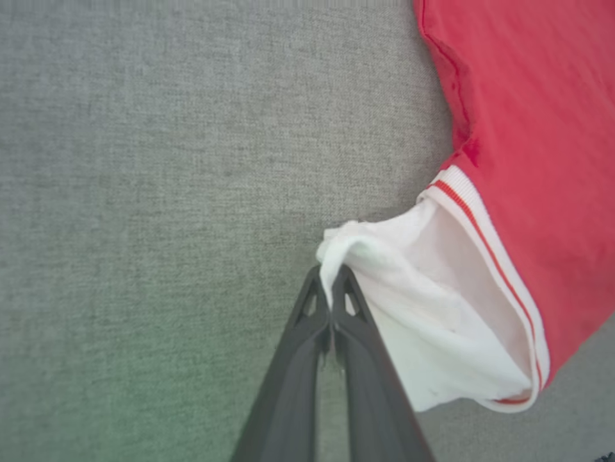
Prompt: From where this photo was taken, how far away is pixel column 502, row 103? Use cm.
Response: About 14.2 cm.

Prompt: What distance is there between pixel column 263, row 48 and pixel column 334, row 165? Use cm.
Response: About 5.6 cm.

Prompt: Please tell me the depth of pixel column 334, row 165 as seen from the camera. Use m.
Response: About 0.125 m.

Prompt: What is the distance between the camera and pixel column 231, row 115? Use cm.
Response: About 12.0 cm.

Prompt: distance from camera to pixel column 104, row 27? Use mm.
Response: About 116 mm.

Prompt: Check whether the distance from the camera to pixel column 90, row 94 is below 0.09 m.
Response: No.

